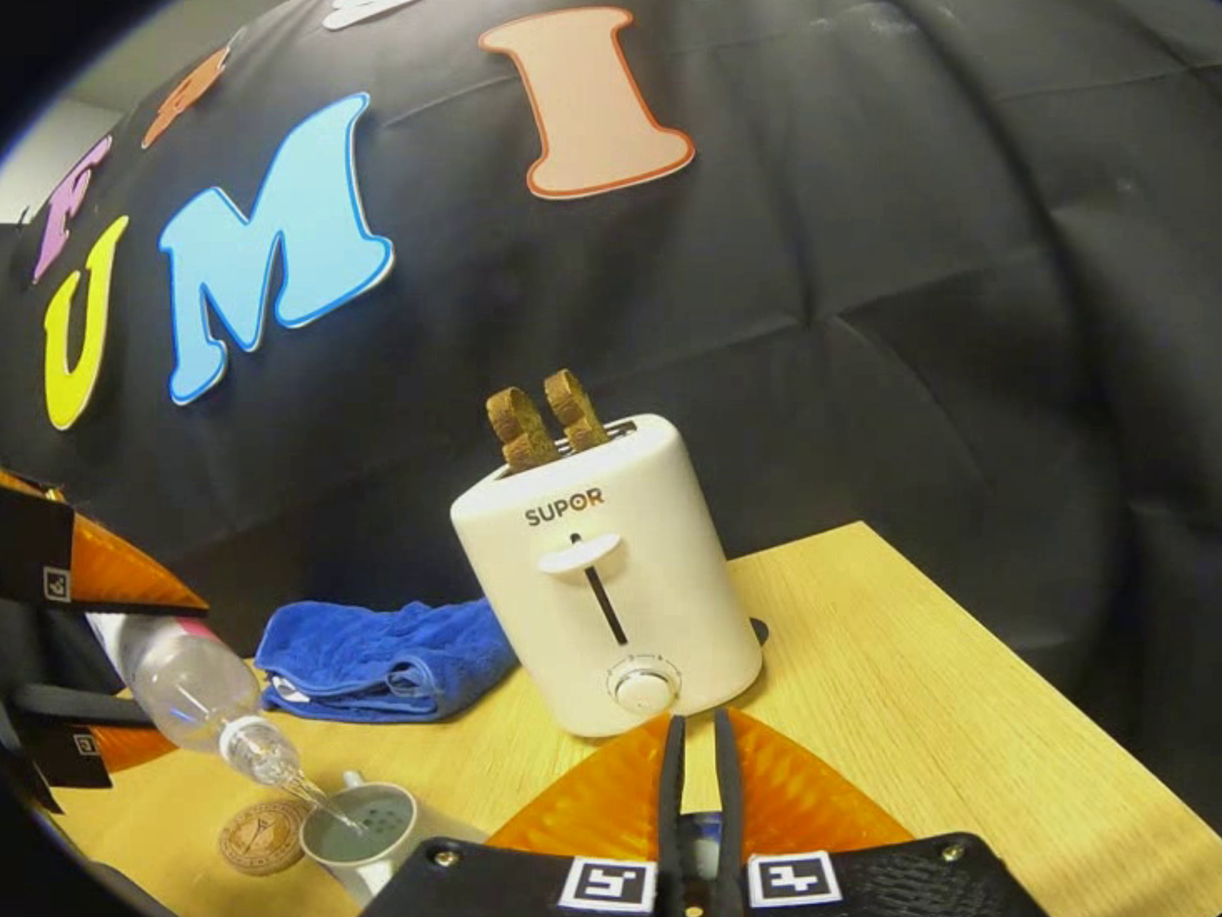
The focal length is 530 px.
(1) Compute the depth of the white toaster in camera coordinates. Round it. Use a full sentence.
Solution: In camera coordinates, the white toaster has a depth of 23 cm.
